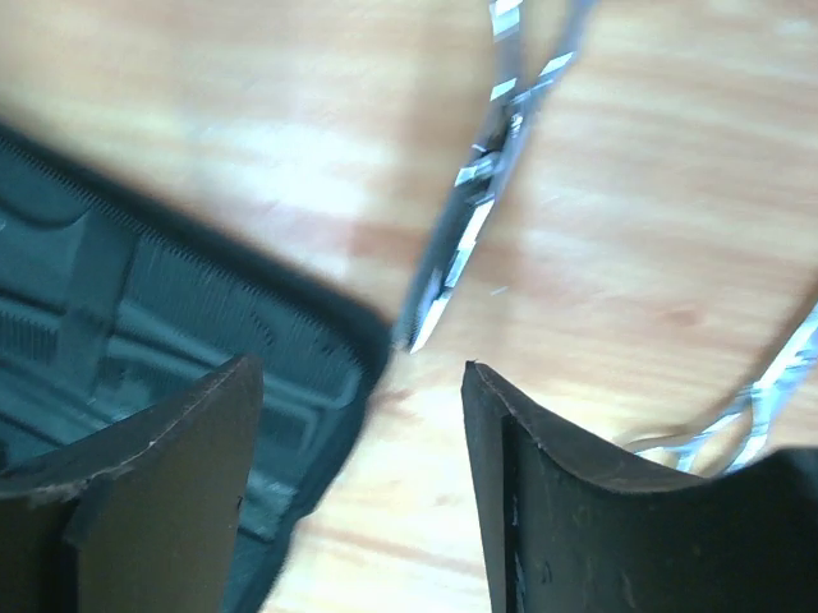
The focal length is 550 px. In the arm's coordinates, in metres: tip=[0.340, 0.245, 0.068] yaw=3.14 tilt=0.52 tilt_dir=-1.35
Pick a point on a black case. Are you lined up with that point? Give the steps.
Black case: pixel (50, 305)
Spot straight below the gripper: (385, 300)
Error right in the picture: about -0.127 m
Error up in the picture: about -0.003 m
Picture right, in the arm's axes = (cos(yaw), sin(yaw)) = (cos(3.14), sin(3.14)) = (-1.000, 0.002)
Picture up, in the arm's axes = (-sin(yaw), cos(yaw)) = (-0.002, -1.000)
Move = error right * picture right + error up * picture up = -0.127 * (-1.000, 0.002) + (-0.003) * (-0.002, -1.000) = (0.127, 0.003) m
Target = tip + move = (0.340, 0.245) + (0.127, 0.003) = (0.467, 0.248) m
Length of the move = sqrt(0.127^2 + 0.003^2) = 0.127 m
Lined up (within 0.02 m)? 0.127 >= 0.02, so no
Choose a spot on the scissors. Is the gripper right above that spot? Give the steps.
Scissors: pixel (483, 175)
Spot straight below the gripper: (385, 300)
Error right in the picture: about 0.033 m
Error up in the picture: about 0.044 m
Picture right, in the arm's axes = (cos(yaw), sin(yaw)) = (cos(3.14), sin(3.14)) = (-1.000, 0.002)
Picture up, in the arm's axes = (-sin(yaw), cos(yaw)) = (-0.002, -1.000)
Move = error right * picture right + error up * picture up = 0.033 * (-1.000, 0.002) + 0.044 * (-0.002, -1.000) = (-0.033, -0.044) m
Target = tip + move = (0.340, 0.245) + (-0.033, -0.044) = (0.307, 0.201) m
Length of the move = sqrt((-0.033)^2 + (-0.044)^2) = 0.055 m
Lined up (within 0.02 m)? 0.055 >= 0.02, so no
